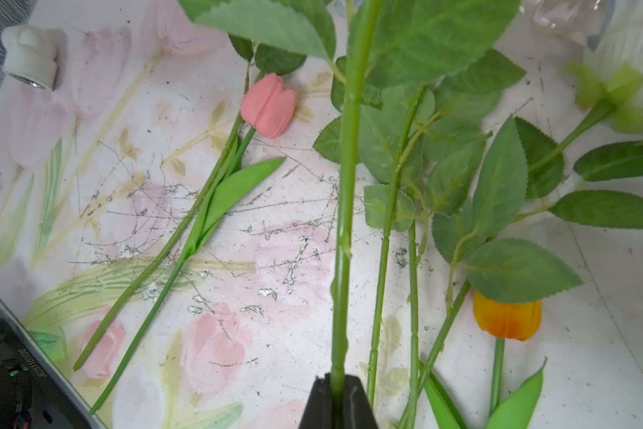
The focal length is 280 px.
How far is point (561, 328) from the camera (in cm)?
17.3
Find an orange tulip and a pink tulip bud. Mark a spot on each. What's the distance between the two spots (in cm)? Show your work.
Orange tulip: at (507, 320), depth ≈ 15.5 cm
Pink tulip bud: at (270, 102), depth ≈ 20.8 cm
Gap across the image ≈ 19.9 cm
Depth gap = 20.8 - 15.5 = 5.3 cm
Straight-line distance = sqrt(gap across the image^2 + depth gap^2) = sqrt(19.9^2 + 5.3^2) = 20.6 cm
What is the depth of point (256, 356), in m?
0.227
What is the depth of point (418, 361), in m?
0.183
